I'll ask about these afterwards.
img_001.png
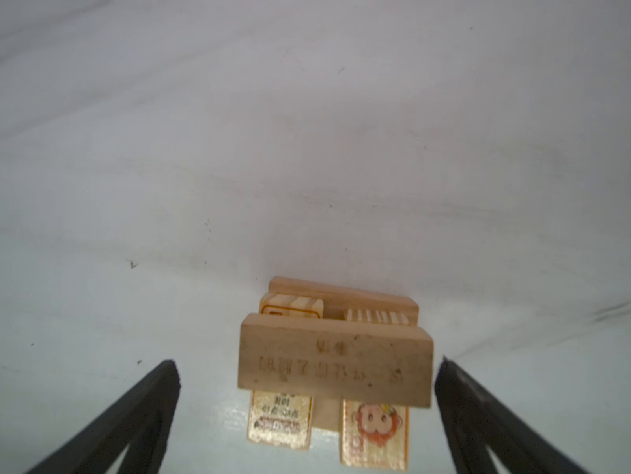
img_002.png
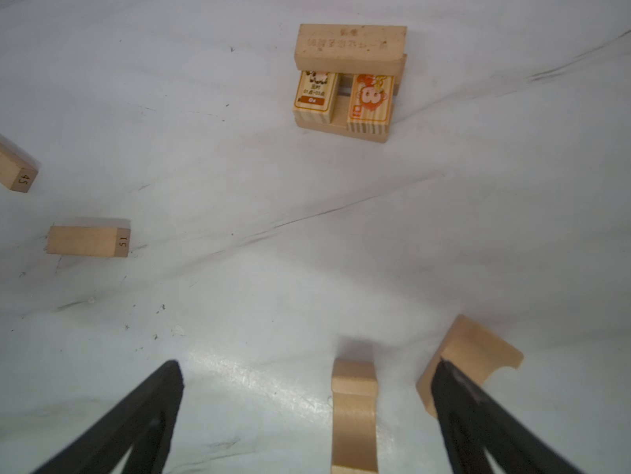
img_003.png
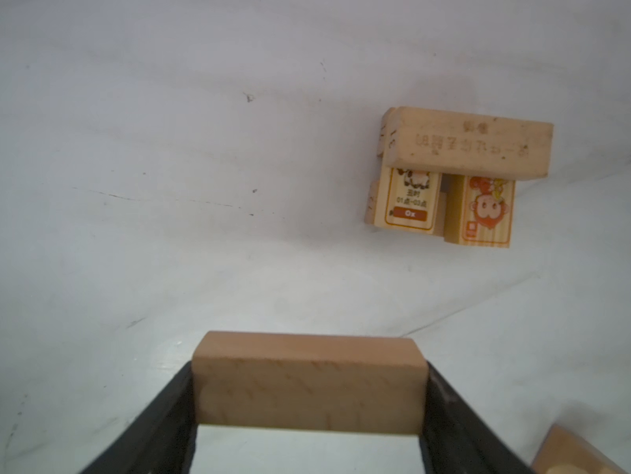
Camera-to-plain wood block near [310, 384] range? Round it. About 3 in.
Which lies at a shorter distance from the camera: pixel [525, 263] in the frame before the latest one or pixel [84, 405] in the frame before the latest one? It looks like pixel [525, 263] in the frame before the latest one is nearer.
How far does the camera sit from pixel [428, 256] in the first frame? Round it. It's 6 in away.
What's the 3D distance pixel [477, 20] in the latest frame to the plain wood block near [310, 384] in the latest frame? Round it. Best guess: 8 in.
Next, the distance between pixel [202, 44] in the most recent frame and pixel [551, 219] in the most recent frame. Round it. Best guess: 10 in.
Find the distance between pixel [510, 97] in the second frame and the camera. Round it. The camera is 8 in from pixel [510, 97] in the second frame.
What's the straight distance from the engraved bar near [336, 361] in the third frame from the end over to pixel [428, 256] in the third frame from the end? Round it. My estimate is 3 in.
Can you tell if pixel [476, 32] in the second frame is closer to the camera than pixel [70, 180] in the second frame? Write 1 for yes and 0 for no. 1
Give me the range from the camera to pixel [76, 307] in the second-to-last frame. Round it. Roughly 10 in from the viewpoint.
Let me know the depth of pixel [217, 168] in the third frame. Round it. 6 in.
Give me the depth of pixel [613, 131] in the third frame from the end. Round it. I'd say 6 in.
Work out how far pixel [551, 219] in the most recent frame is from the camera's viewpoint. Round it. 7 in.
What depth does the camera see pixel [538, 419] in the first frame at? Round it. The camera is 6 in from pixel [538, 419] in the first frame.
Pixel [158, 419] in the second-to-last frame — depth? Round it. The camera is 3 in from pixel [158, 419] in the second-to-last frame.
